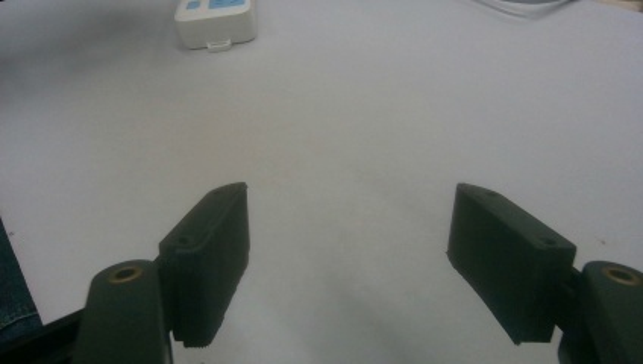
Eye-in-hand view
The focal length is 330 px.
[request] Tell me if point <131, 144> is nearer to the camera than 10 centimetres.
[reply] Nope.
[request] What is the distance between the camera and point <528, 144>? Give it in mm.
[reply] Estimated at 219 millimetres.
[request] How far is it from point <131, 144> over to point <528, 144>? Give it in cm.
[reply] About 27.7 centimetres apart.
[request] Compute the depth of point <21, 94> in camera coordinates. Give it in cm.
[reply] 28.3 centimetres or so.
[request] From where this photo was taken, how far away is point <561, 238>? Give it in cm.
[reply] It's 7.2 centimetres away.
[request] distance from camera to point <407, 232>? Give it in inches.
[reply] Its depth is about 7.2 inches.
